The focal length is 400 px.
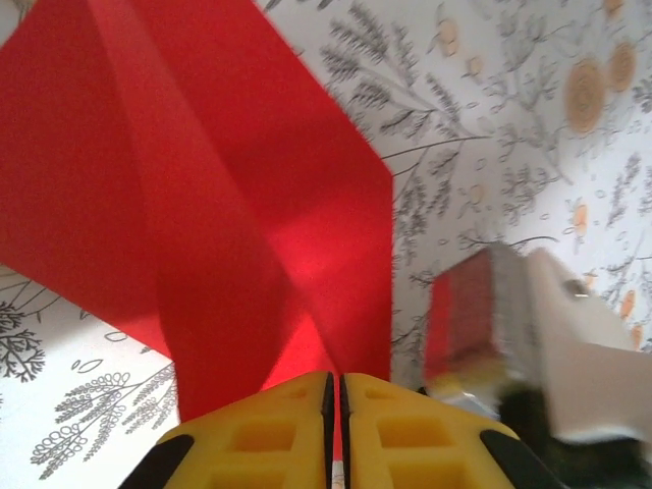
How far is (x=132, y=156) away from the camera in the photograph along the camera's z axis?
104 mm

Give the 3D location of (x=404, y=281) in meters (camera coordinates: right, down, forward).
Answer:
(0.032, 0.015, 0.168)

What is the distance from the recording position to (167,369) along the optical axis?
4.81 inches

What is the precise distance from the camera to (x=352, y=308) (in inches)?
6.03

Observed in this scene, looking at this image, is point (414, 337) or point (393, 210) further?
point (414, 337)

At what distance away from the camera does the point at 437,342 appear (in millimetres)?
95

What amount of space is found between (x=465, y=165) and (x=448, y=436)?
0.136 meters

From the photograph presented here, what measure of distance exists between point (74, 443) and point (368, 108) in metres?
0.141

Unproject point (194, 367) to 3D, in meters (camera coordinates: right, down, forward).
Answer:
(-0.043, 0.038, 0.124)

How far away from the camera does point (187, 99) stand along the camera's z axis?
0.360ft

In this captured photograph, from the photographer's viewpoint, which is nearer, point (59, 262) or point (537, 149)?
point (59, 262)

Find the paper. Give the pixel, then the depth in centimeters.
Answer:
(204, 183), 11.5 centimeters

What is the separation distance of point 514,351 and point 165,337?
3.75 inches

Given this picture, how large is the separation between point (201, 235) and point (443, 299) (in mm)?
71

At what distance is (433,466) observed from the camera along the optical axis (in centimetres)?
5.7

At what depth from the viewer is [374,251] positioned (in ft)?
0.503

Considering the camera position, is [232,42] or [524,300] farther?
[232,42]

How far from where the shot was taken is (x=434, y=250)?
0.174 meters
